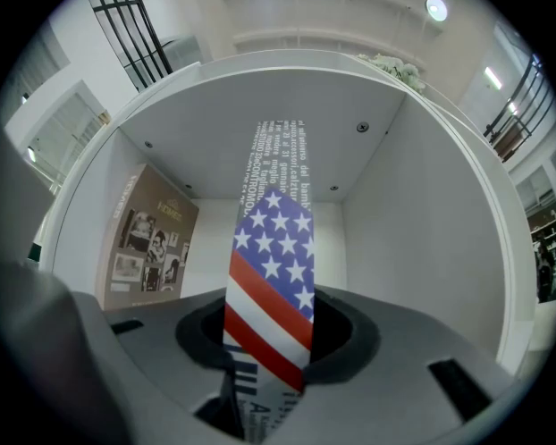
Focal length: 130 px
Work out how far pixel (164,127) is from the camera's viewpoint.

About 5.0 inches.

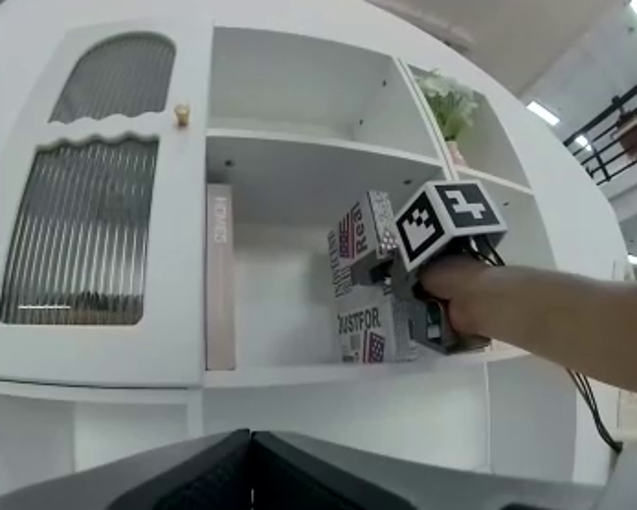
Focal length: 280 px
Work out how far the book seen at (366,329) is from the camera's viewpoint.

About 16.6 inches.

